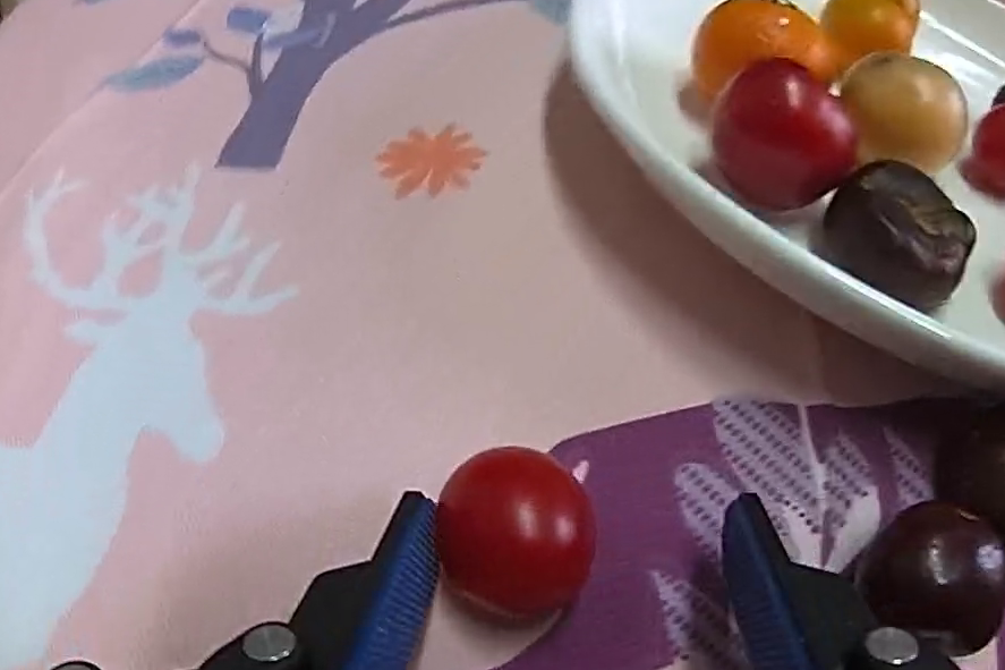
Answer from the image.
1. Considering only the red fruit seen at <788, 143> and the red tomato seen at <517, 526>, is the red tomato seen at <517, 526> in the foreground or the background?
The foreground
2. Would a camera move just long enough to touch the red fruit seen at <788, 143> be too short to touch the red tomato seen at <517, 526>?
No
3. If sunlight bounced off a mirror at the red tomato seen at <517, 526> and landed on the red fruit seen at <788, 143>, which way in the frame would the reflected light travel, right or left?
Right
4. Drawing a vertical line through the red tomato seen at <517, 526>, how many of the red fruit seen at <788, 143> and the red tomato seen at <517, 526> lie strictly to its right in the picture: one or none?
One
